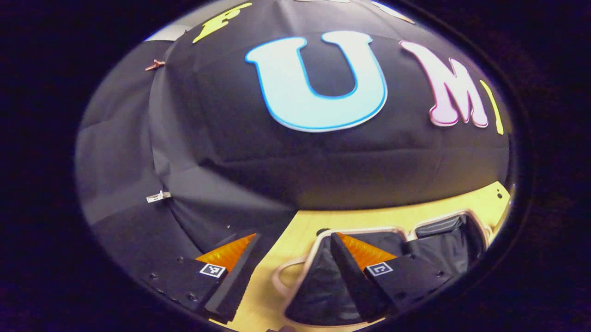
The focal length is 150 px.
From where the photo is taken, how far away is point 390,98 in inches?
9.52

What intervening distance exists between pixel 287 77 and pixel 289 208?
45.1cm

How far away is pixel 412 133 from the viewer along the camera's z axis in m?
0.261

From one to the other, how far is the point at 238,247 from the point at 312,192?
33.8 cm

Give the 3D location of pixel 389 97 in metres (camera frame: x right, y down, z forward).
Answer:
(0.195, -0.174, 0.242)

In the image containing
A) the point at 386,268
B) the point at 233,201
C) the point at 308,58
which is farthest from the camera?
the point at 233,201

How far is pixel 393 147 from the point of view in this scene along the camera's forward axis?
0.292m

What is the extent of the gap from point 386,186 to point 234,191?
1.551ft

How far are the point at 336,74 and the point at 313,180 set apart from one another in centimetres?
30.5

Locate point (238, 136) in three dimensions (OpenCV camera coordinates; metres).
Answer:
(-0.162, -0.101, 0.371)

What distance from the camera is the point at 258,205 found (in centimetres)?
50.1

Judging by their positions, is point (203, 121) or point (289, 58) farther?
point (203, 121)

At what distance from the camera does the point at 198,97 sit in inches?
13.02

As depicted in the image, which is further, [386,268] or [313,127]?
[313,127]

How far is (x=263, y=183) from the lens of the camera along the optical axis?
447 millimetres

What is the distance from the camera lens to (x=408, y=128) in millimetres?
260

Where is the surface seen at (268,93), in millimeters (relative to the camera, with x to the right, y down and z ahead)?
(-67, -195, 294)

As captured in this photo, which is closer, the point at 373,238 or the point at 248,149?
the point at 373,238

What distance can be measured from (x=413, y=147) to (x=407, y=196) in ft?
0.591

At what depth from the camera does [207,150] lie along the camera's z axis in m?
0.420

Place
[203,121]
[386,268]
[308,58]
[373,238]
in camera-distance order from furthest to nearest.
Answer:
[203,121] → [373,238] → [308,58] → [386,268]

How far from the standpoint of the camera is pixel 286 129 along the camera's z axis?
0.334m

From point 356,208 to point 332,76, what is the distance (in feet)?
1.412
